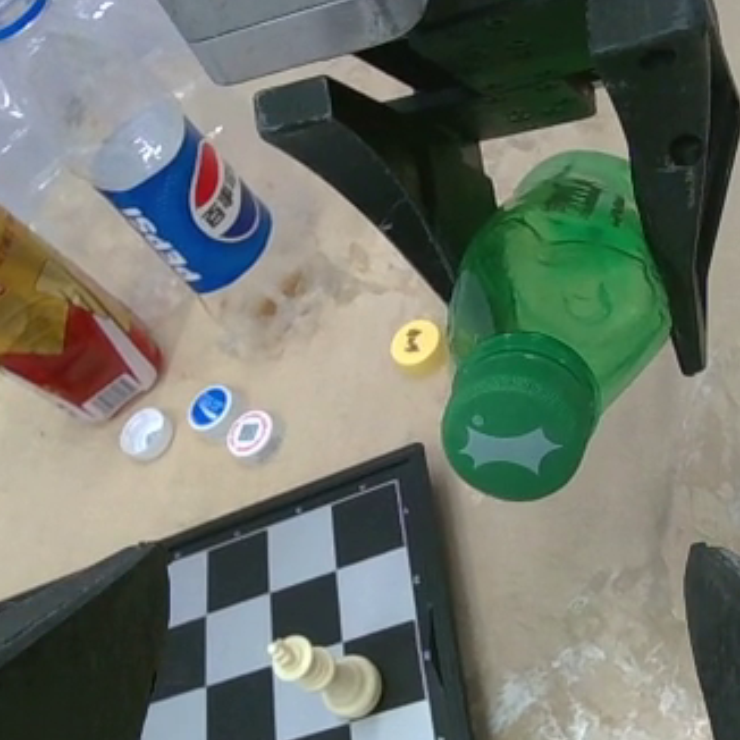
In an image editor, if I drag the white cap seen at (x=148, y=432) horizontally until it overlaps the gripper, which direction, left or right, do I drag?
right

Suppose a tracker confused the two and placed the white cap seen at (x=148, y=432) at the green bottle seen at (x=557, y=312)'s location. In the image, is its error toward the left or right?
right

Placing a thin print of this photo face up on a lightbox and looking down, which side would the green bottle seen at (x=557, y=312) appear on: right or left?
right

